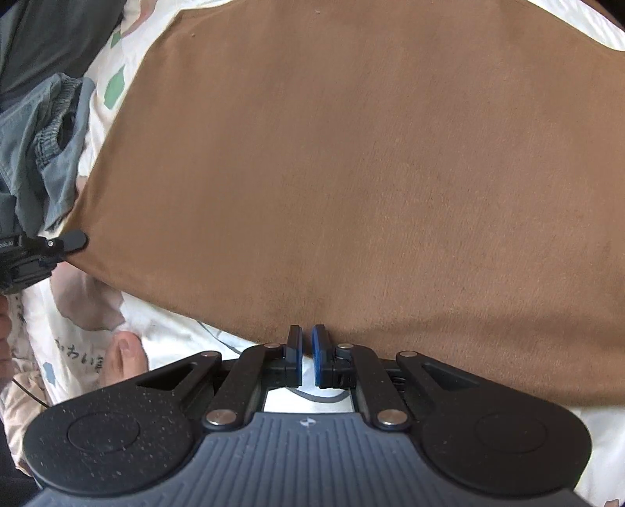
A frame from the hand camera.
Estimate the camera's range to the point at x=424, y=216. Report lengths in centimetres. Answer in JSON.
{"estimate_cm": 14.2}
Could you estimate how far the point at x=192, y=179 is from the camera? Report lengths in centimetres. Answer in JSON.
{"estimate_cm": 19.9}
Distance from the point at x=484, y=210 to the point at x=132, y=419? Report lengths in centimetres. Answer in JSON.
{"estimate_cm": 16.6}
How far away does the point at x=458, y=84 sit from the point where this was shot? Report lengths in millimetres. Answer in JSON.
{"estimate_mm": 150}
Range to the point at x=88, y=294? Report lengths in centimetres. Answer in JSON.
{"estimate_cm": 26.8}
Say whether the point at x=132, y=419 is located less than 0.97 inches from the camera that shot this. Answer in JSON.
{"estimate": false}
